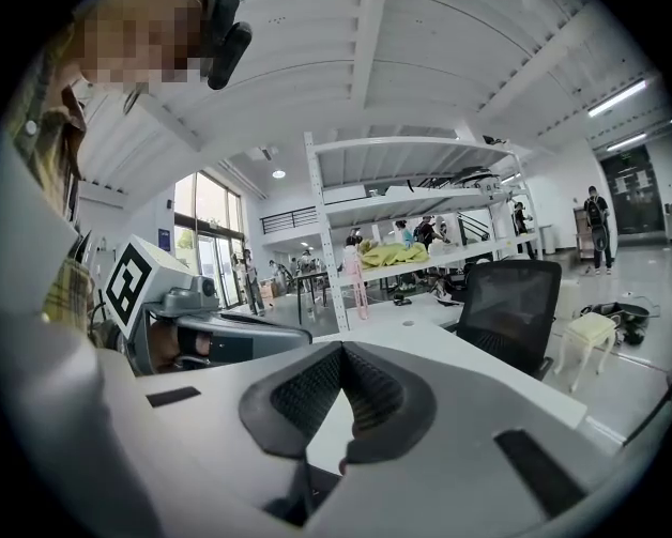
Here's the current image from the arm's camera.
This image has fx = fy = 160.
[INFO] the spot at pixel x=471, y=147 or the spot at pixel x=229, y=294 farther away: the spot at pixel x=229, y=294
[INFO] the spot at pixel x=287, y=125 behind the spot at pixel x=437, y=141 (depth): 0.57 m
[INFO] estimated 3D distance, the spot at pixel x=364, y=356 to the spot at pixel x=437, y=141: 1.43 m
[INFO] the spot at pixel x=364, y=356 camera depth: 0.09 m
[INFO] the spot at pixel x=467, y=214 z distance from camera: 4.13 m
